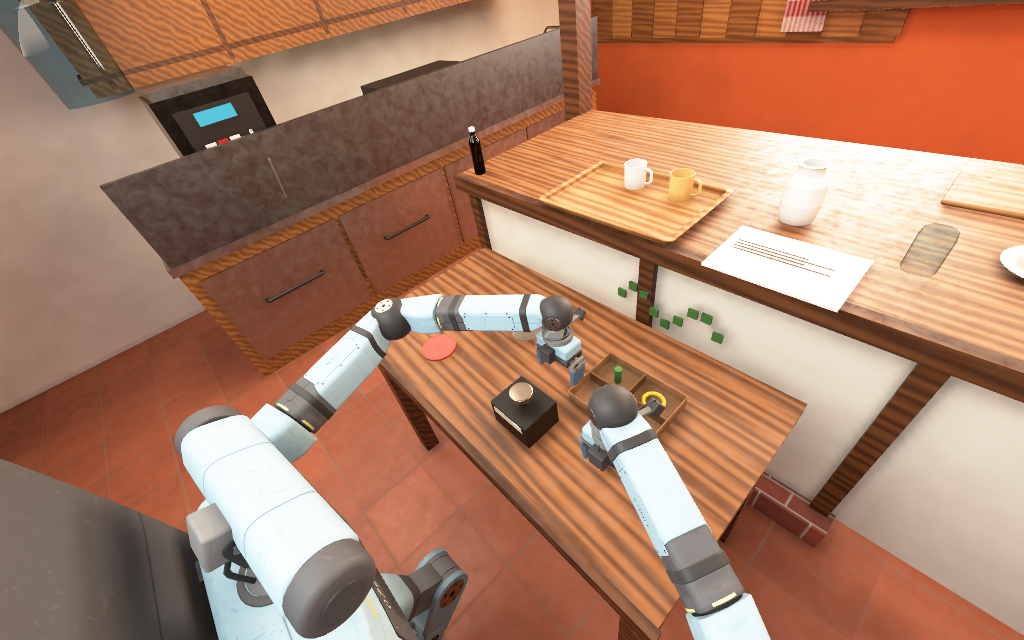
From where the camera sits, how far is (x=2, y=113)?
2.358 m

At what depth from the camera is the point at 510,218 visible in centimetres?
202.8

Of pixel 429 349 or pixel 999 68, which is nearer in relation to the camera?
pixel 429 349

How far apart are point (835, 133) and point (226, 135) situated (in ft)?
15.980

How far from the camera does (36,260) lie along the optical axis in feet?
8.831

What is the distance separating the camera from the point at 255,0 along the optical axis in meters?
2.451

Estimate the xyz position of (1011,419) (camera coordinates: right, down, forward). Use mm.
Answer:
(1170, 233, 954)

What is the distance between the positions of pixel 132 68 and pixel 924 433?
12.456 feet

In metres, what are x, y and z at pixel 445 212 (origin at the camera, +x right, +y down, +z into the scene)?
(-0.512, -0.827, 3.138)

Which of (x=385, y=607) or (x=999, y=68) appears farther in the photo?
(x=999, y=68)

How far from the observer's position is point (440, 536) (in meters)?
1.799

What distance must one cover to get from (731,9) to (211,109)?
442.7cm

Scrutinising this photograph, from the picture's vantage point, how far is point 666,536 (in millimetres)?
526

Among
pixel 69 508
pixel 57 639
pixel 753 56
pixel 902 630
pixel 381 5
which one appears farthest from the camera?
pixel 753 56

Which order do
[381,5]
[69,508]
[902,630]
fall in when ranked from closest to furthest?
[69,508], [902,630], [381,5]

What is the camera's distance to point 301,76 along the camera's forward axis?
10.635 feet

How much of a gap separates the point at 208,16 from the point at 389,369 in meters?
2.512

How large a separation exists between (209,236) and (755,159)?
2.689 m

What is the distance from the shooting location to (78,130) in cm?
257.8

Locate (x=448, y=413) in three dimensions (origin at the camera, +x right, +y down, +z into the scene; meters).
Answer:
(-0.192, 0.283, 1.232)

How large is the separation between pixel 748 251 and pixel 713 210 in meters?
0.288

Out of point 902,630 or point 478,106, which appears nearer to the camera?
point 902,630

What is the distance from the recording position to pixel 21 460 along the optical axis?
2520mm
